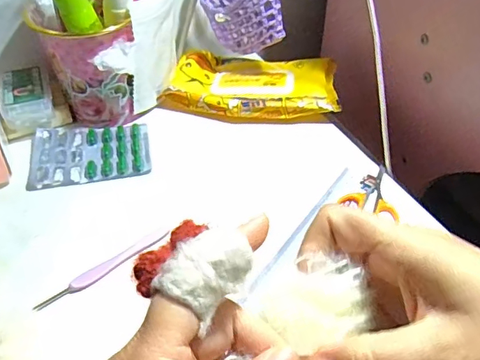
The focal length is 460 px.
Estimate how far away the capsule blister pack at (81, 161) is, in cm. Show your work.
Edge pixels: (29, 160), (149, 149)
True span ≈ 12.6 cm
Span in the image = √((149 - 29)² + (160 - 149)²) = 121 px
Distance from the camera = focal length × true span / span in the image = 460 × 12.6 / 121 = 47.9 cm
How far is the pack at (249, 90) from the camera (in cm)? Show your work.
Edge pixels: (158, 98), (341, 109)
True span ≈ 21.8 cm
Span in the image = √((341 - 158)² + (109 - 98)²) = 183 px
Distance from the camera = focal length × true span / span in the image = 460 × 21.8 / 183 = 54.8 cm
